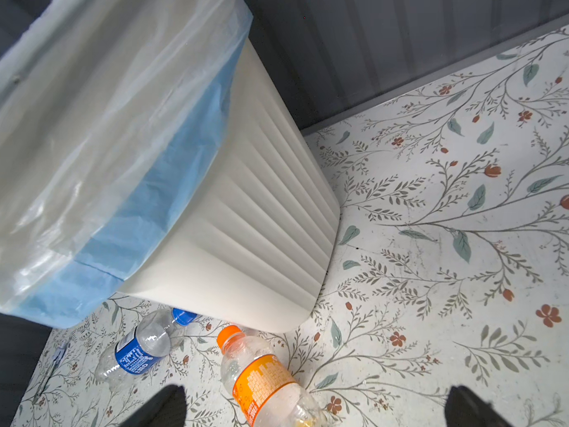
**Lateral shift needed to align the end effector with the bin seen at (260,224) (mm)? Format: JSON Use signs: + is right.**
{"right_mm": -43}

**If you want to line up with the plastic bottles seen at (265,386), is it a left or a right move? Format: JSON**
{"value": "left"}

**Estimate how much forward motion is left before the fingertips draw even with the plastic bottles seen at (265,386). Report lengths in mm. Format: JSON**
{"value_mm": 118}

